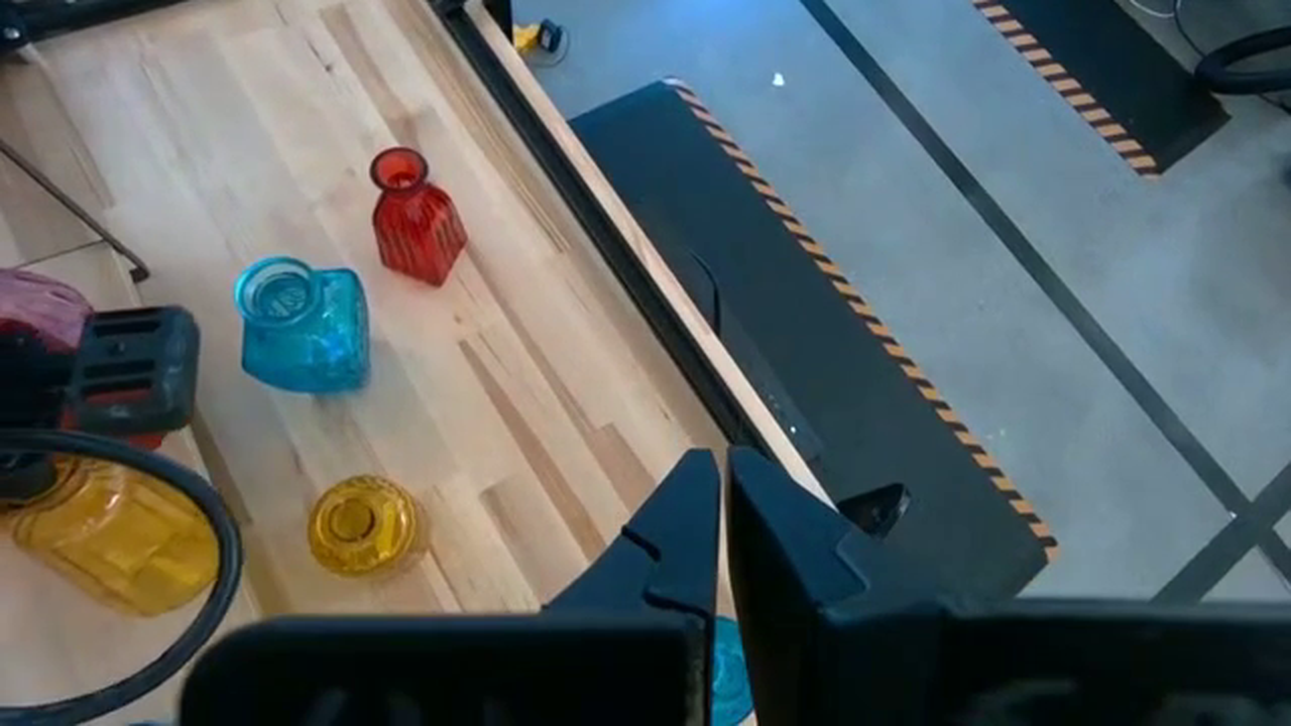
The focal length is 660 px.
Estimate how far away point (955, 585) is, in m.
1.386
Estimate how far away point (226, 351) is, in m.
0.479
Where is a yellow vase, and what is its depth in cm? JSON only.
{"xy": [113, 527], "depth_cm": 32.7}
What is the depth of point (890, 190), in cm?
174.0
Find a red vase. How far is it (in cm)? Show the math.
Location: (418, 228)
Opposite edges: (376, 229), (452, 204)
Span in pixels = sqrt((452 - 376)**2 + (229 - 204)**2) = 80 px
True span ~ 5.7 cm
Depth = focal length * true span / span in pixels = 660 * 5.7 / 80 = 47.0 cm
